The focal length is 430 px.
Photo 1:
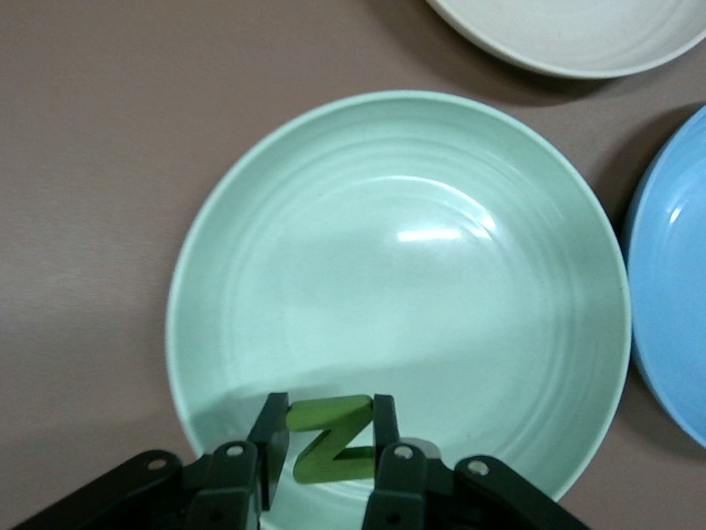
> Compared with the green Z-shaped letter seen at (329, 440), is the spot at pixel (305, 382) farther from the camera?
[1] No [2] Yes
2
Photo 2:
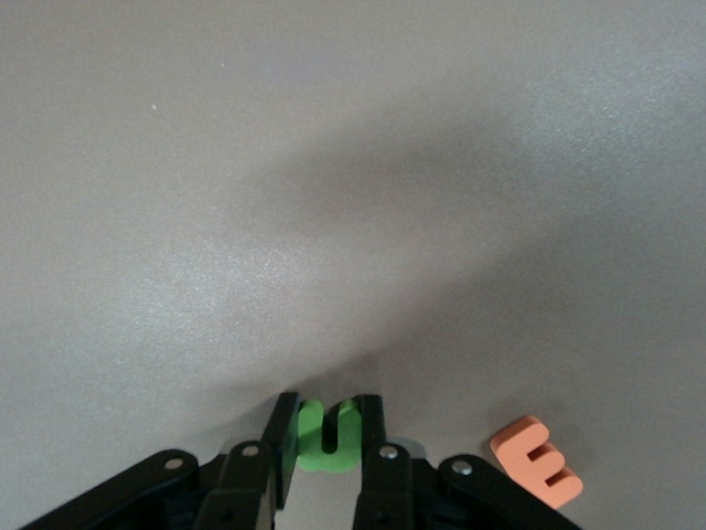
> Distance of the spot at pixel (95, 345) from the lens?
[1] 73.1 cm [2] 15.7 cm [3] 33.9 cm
2
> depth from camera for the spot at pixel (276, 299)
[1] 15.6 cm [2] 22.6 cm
1
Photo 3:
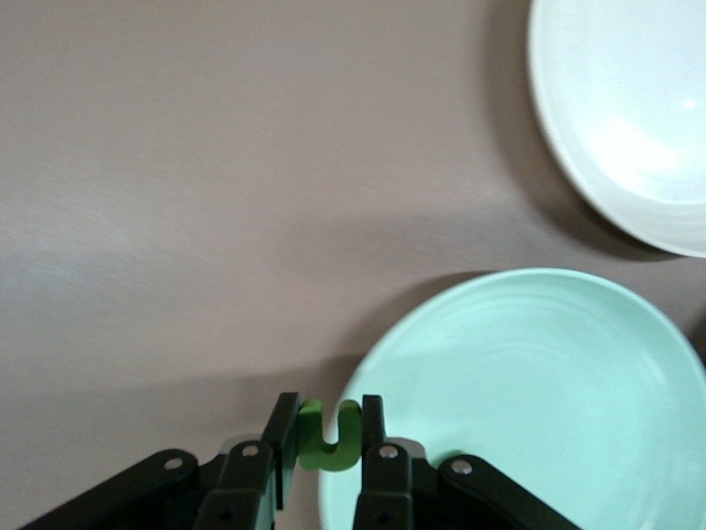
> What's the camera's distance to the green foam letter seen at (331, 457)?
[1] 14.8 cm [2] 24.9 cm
1
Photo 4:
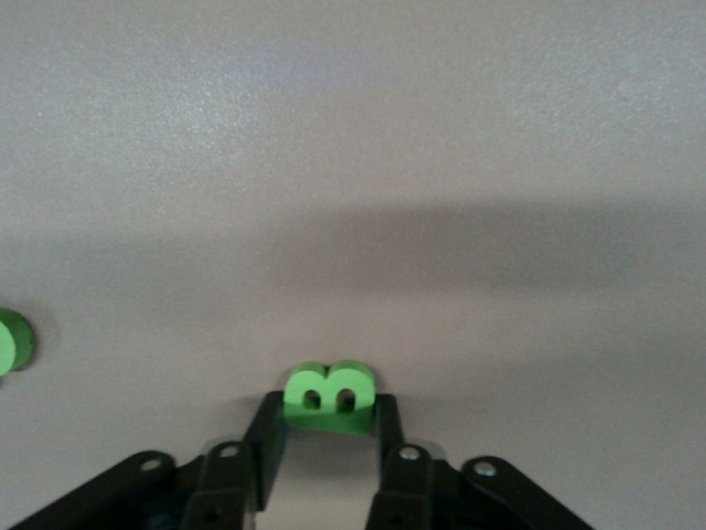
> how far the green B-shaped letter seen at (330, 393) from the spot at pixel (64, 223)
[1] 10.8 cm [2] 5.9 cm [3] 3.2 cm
1
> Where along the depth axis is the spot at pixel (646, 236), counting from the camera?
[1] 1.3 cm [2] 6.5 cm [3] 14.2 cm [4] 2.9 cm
3
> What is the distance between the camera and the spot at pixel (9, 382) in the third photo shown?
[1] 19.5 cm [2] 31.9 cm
1
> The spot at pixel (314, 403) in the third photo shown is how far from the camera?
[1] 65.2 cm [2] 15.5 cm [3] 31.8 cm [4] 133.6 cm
2
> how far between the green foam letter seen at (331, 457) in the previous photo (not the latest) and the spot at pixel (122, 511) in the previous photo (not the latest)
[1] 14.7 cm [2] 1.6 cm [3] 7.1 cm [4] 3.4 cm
3
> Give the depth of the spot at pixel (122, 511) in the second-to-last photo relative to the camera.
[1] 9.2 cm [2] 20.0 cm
1
